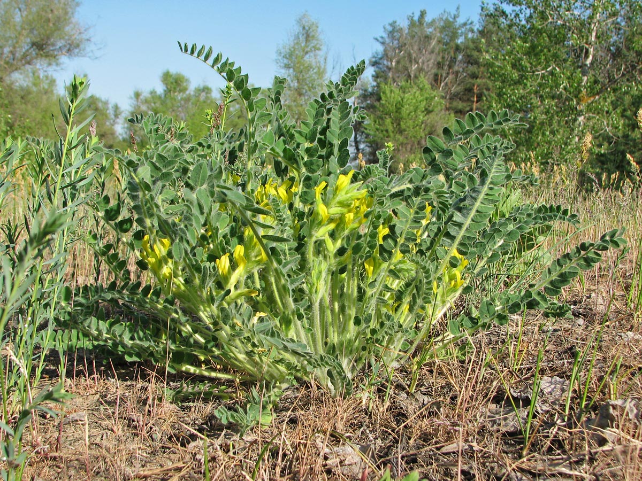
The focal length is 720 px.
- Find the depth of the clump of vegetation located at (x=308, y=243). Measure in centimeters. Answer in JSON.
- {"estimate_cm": 79.0}
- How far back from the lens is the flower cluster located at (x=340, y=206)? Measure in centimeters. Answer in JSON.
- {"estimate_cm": 78.1}
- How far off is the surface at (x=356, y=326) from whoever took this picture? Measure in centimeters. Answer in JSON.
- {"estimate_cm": 84.9}
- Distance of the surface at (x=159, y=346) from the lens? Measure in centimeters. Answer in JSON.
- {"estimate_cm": 83.9}
